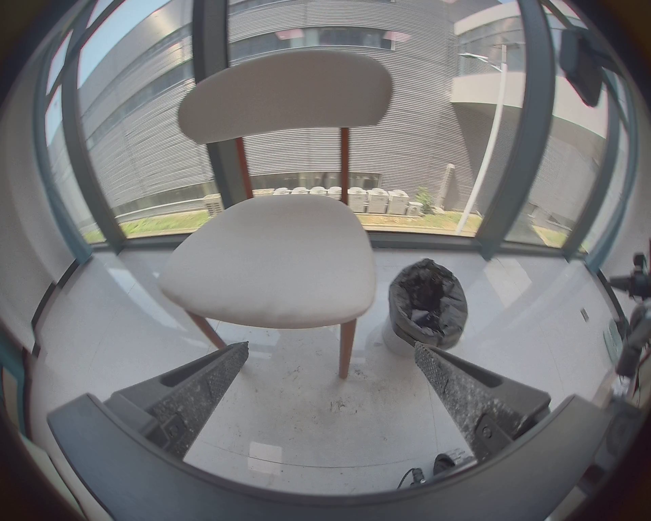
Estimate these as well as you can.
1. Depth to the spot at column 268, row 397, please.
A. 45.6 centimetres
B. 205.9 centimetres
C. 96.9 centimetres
A. 45.6 centimetres
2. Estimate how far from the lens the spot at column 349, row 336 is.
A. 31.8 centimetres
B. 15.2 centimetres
A. 31.8 centimetres
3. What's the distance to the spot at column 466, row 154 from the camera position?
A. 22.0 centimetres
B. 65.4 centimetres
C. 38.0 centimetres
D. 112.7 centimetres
B. 65.4 centimetres
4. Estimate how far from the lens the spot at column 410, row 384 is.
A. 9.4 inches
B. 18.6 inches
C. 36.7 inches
B. 18.6 inches
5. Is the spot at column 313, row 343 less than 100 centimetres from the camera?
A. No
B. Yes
B. Yes
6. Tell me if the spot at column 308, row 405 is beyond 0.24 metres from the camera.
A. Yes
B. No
A. Yes
